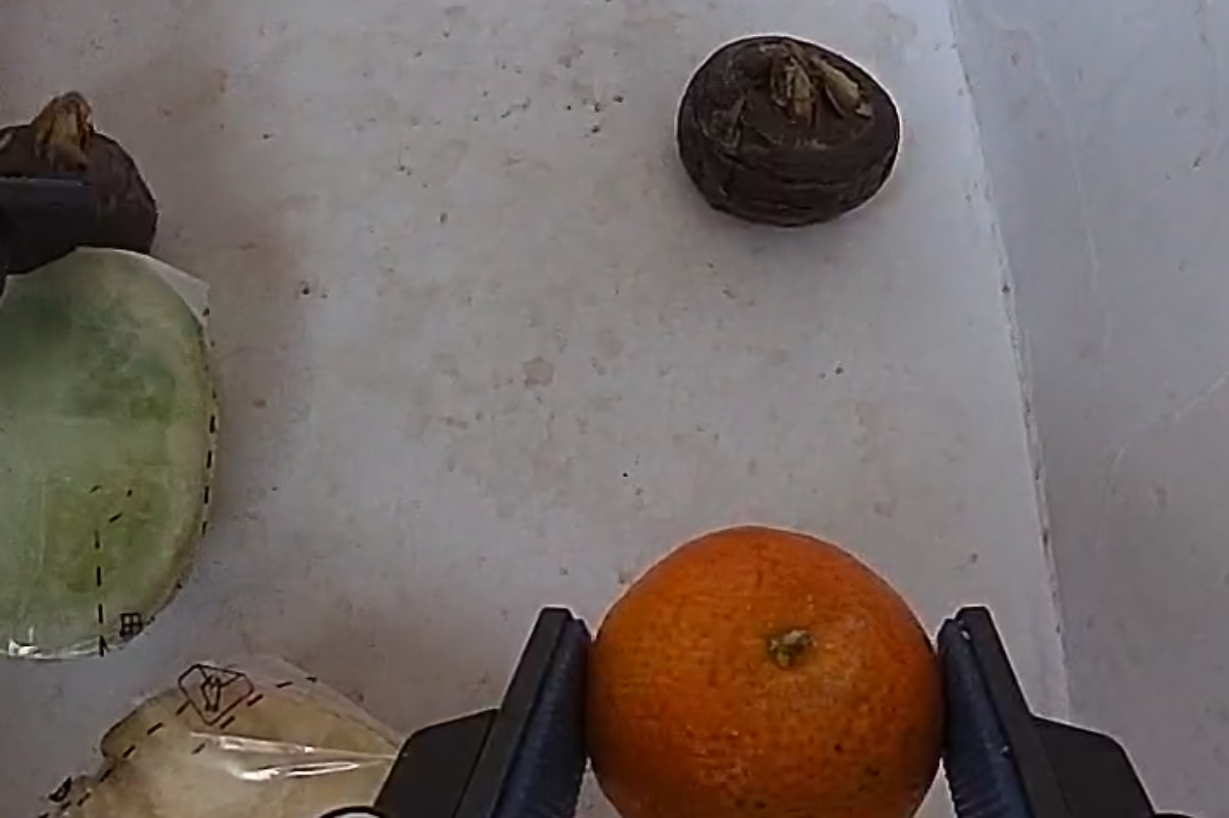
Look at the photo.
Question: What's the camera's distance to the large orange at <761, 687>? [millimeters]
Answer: Maybe 102 mm.

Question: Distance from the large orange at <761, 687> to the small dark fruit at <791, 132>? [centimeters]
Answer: It's about 11.1 cm.

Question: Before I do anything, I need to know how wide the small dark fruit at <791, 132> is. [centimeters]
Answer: It's about 4.1 cm across.

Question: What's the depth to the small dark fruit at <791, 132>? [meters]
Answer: That's 0.185 m.

